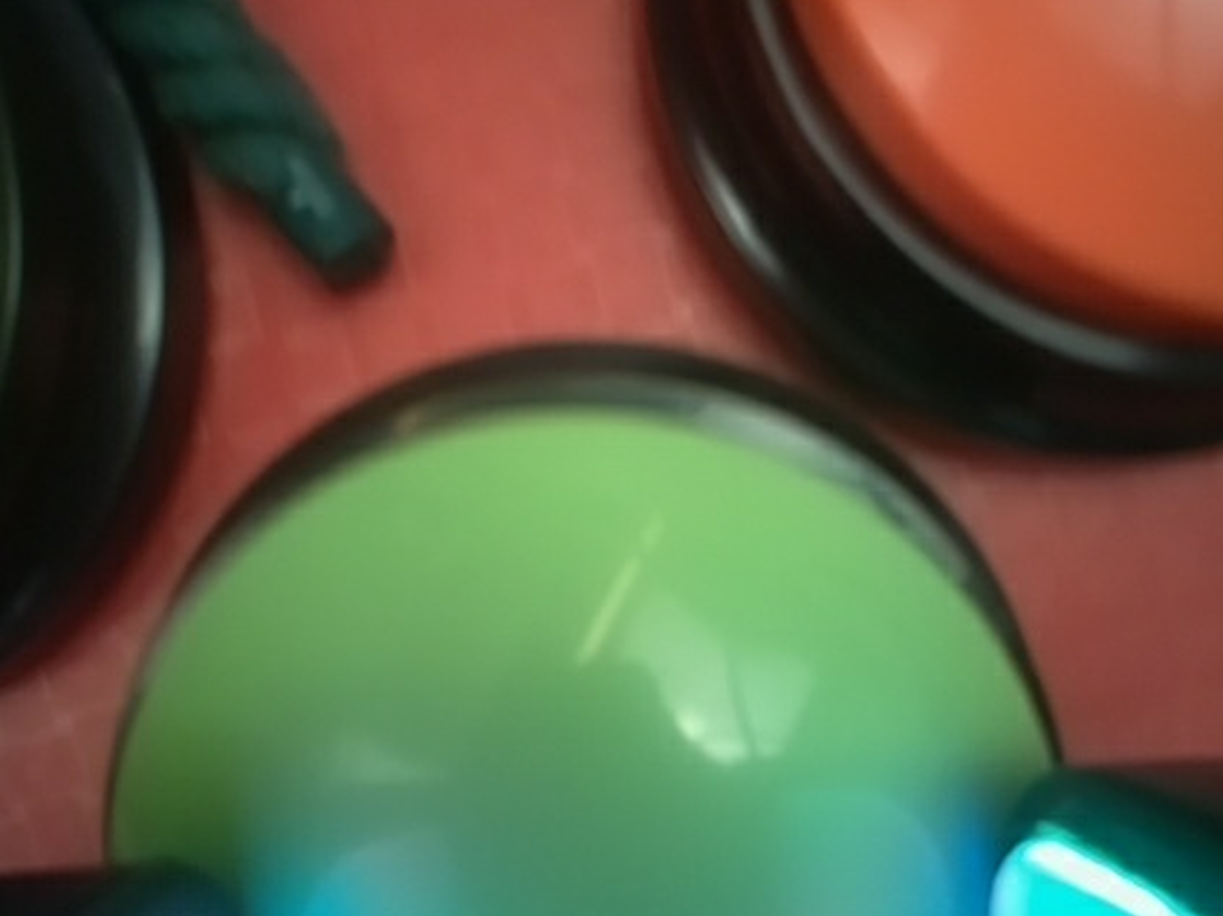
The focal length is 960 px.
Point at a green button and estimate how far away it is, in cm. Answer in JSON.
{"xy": [597, 761], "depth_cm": 6.4}
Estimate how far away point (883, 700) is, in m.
0.065
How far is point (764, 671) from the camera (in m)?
0.064
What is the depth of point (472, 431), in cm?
6.4
